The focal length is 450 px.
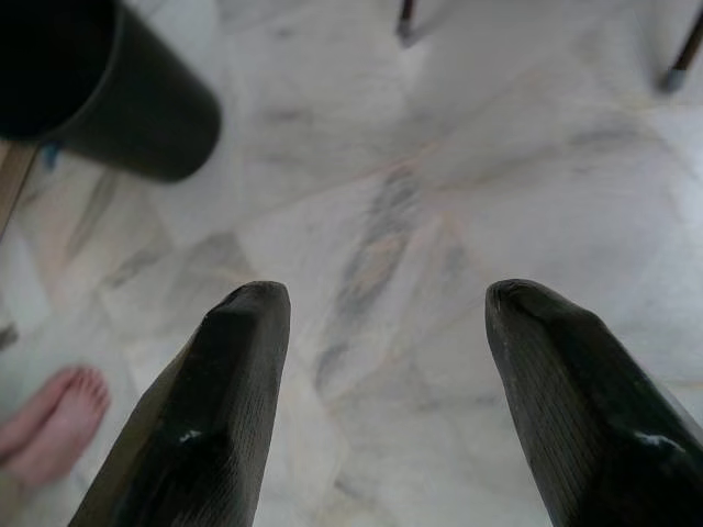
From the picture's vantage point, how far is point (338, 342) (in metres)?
0.745

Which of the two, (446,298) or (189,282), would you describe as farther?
(189,282)

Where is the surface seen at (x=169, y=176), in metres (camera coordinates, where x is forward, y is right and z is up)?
(0.858, -0.350, 0.169)

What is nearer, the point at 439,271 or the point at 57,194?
the point at 439,271

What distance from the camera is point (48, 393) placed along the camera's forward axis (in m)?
0.871

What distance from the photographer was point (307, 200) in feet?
2.678

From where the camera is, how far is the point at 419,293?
0.714 meters

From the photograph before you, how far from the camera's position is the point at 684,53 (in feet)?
2.014

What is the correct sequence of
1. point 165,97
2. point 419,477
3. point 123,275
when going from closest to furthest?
point 419,477
point 165,97
point 123,275

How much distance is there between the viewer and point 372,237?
2.488 ft

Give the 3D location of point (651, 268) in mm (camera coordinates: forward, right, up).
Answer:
(617, 424, -7)

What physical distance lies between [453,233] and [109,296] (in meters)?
0.704

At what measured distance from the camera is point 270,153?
85.4 centimetres

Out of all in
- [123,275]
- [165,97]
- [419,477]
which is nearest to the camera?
[419,477]

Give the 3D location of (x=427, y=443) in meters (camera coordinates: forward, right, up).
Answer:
(0.678, 0.118, -0.275)

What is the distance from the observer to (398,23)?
2.685 ft

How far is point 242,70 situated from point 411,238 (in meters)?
0.499

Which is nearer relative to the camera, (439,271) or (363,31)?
(439,271)

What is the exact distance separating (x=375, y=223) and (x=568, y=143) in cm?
33.0

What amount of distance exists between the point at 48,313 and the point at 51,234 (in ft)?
0.579

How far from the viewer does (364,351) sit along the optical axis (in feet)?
2.389

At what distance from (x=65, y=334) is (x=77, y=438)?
220 millimetres

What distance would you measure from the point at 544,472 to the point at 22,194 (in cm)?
126.4
